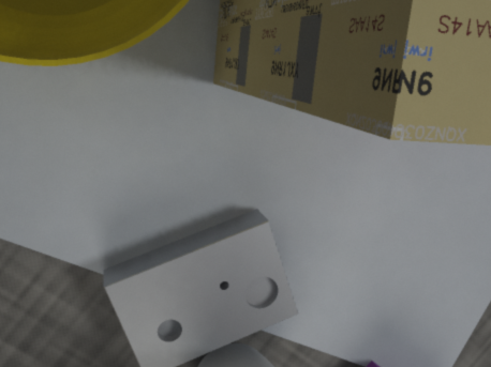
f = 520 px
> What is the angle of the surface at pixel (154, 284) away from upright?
Approximately 90°.
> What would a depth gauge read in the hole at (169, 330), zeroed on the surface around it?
Approximately 0.6 cm.
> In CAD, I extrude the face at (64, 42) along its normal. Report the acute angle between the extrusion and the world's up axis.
Approximately 59°.
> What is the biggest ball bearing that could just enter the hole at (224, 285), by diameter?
Approximately 0.5 cm.
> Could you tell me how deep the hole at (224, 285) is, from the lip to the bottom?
Approximately 0.6 cm.
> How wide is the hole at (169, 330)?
Approximately 1.3 cm.
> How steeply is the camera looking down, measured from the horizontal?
Approximately 69°.
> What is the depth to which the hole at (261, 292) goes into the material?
Approximately 0.4 cm.
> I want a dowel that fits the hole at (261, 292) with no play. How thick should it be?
Approximately 1.9 cm.
